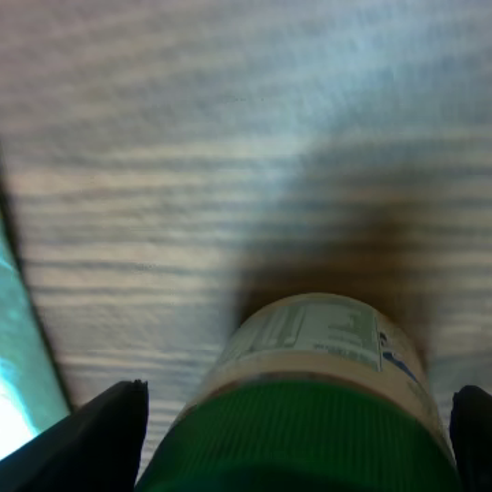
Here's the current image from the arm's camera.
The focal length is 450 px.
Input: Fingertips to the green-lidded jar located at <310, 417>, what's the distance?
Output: 2.1 centimetres.
